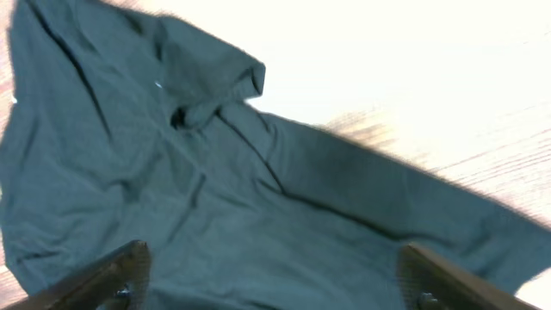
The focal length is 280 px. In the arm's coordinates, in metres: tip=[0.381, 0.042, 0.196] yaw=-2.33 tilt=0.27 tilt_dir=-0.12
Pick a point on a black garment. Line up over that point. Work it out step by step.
Black garment: at (274, 213)
Going straight down, the gripper lands at: (306, 147)
Error right in the picture ≈ -0.033 m
Error up in the picture ≈ -0.077 m
Picture right, in the arm's axes = (cos(yaw), sin(yaw)) = (cos(-2.33), sin(-2.33)) = (-0.688, -0.725)
Picture up, in the arm's axes = (-sin(yaw), cos(yaw)) = (0.725, -0.688)
Move = error right × picture right + error up × picture up = -0.033 × (-0.688, -0.725) + (-0.077) × (0.725, -0.688) = (-0.033, 0.077) m
Target = tip + move = (0.381, 0.042) + (-0.033, 0.077) = (0.348, 0.119) m
Length of the move = √((-0.033)² + 0.077²) = 0.084 m
Lined up before the move (within 0.02 m)? 0.084 ≥ 0.02, so no
